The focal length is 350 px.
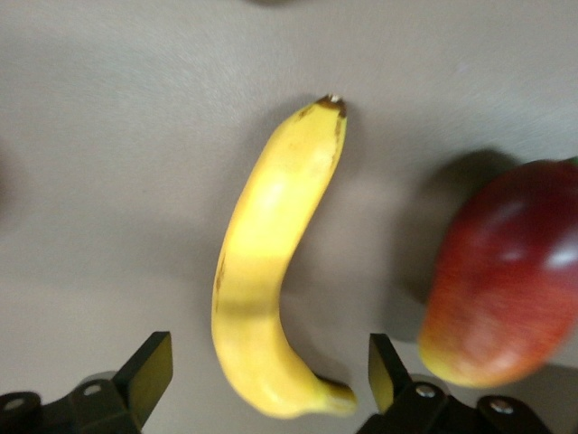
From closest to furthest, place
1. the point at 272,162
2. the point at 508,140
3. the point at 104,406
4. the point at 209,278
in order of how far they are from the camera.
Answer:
the point at 104,406, the point at 272,162, the point at 508,140, the point at 209,278

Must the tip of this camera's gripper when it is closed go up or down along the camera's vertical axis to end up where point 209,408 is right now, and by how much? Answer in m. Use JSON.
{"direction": "down", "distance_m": 0.071}

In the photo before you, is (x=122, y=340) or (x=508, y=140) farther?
(x=122, y=340)

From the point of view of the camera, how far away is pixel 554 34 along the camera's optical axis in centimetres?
16.4

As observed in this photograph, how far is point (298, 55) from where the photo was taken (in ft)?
0.573

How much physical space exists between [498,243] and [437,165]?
0.056 m

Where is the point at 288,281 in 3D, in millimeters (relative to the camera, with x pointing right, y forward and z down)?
(-2, 213, 37)

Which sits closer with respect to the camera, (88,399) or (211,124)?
(88,399)

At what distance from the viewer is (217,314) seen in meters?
0.180

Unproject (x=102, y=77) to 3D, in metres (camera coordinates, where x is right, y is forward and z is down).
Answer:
(-0.101, 0.184, -0.076)

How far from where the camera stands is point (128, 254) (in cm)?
21.5

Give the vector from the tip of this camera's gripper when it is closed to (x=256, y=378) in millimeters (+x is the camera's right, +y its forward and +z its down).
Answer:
(-9, 26, 24)

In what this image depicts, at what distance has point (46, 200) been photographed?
0.208m

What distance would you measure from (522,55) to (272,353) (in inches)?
7.68

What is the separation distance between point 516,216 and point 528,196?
1.0 cm

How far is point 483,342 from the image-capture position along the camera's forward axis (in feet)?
0.516

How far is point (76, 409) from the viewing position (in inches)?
3.83

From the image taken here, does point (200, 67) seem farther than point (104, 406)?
Yes

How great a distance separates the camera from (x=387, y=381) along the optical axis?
12.1 centimetres

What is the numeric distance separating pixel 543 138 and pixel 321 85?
4.58 inches

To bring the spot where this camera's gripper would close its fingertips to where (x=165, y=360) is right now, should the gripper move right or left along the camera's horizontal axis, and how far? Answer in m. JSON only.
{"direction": "left", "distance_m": 0.043}

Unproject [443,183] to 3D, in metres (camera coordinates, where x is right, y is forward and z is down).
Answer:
(0.082, 0.188, -0.020)

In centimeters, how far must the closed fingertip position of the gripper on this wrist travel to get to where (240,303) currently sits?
2.8

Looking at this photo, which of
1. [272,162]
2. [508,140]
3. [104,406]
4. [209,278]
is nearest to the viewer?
[104,406]

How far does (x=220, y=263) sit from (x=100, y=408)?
8.6cm

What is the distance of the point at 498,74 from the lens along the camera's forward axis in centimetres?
17.0

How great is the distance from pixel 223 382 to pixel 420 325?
0.137 m
